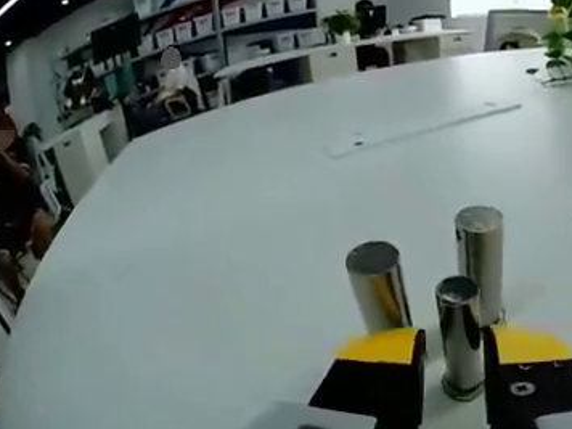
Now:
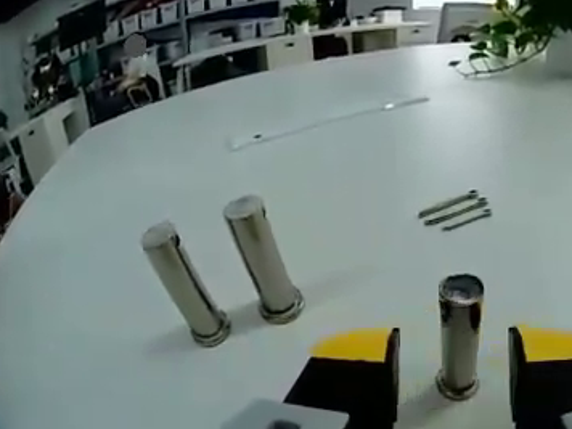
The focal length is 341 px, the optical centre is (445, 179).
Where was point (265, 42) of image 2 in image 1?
[307, 53]
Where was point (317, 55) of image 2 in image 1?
[361, 65]
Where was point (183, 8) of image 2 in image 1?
[219, 21]
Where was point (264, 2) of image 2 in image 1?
[301, 13]
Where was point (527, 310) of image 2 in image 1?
out of view
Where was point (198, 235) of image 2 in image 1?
[331, 251]
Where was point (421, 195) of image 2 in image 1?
[565, 201]
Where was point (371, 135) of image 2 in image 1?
[484, 143]
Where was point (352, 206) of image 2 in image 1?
[503, 214]
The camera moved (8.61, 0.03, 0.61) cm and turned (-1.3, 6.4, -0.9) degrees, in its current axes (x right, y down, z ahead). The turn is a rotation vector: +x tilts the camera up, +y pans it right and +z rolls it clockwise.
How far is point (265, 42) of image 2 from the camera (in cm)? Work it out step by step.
In image 1: (307, 53)
Lens distortion: too large to triangulate
Estimated depth ≈ 237.3 cm
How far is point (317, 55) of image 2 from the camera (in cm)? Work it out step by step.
In image 1: (361, 65)
Lens distortion: too large to triangulate
Estimated depth ≈ 346.4 cm
